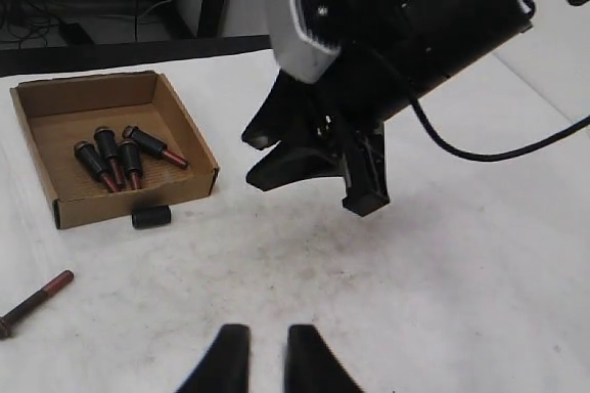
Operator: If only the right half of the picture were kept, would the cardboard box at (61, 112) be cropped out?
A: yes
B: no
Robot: A: yes
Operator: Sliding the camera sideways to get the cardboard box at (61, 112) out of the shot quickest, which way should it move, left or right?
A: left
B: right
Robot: B: right
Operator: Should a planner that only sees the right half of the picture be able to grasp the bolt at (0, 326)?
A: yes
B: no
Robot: B: no
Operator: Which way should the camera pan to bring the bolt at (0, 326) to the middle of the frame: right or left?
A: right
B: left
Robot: B: left
